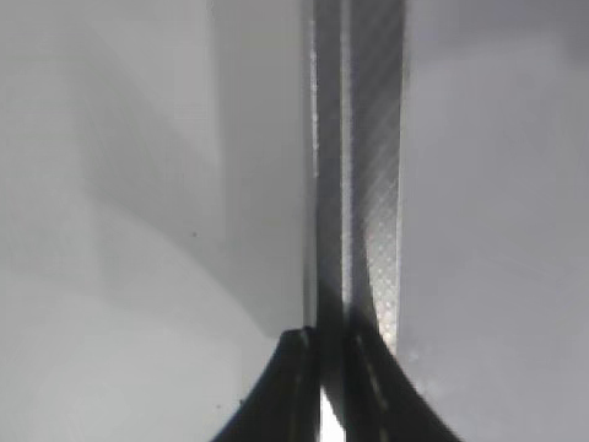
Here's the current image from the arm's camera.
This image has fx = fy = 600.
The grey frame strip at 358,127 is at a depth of 10.4 centimeters.
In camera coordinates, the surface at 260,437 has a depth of 8.0 centimeters.
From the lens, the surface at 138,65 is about 10.3 centimeters away.
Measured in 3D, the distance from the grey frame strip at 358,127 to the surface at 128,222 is 4.6 centimeters.
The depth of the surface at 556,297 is 12.1 centimeters.
